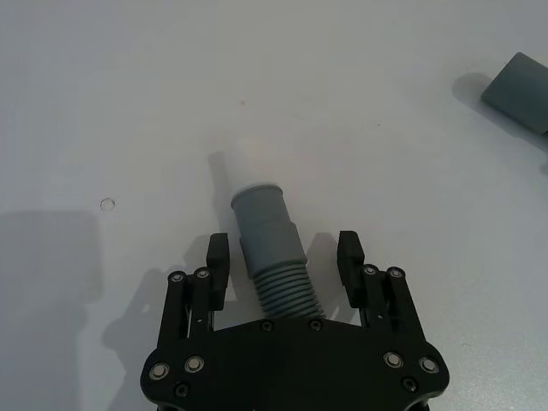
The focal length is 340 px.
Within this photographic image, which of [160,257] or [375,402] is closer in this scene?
[375,402]

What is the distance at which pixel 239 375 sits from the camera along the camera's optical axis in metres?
0.104

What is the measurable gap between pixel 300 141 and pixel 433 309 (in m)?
0.111

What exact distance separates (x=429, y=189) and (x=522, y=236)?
0.188ft

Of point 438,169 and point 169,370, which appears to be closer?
point 169,370

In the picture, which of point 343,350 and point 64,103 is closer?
point 343,350

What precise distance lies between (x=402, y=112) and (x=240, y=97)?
98 millimetres

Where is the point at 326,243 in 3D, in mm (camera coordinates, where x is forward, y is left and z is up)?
(175, -27, -19)

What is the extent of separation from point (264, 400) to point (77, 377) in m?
0.097

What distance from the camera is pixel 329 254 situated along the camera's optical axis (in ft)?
0.569

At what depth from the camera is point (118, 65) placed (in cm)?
18.9

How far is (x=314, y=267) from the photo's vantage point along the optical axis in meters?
0.171

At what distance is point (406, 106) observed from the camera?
209mm

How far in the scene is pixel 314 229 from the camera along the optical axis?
0.176 m

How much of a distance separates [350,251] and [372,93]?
0.106 meters

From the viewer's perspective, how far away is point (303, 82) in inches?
8.09

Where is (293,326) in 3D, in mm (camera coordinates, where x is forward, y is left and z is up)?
(120, -7, -42)

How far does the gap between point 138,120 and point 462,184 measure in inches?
7.17

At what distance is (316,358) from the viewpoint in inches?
4.26

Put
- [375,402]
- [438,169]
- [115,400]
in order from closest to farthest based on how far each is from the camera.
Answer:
[375,402]
[115,400]
[438,169]

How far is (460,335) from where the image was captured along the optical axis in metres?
0.165

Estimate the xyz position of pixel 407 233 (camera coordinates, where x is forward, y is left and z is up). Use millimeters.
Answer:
(180, -70, -15)

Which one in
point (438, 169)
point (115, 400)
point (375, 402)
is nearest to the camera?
point (375, 402)
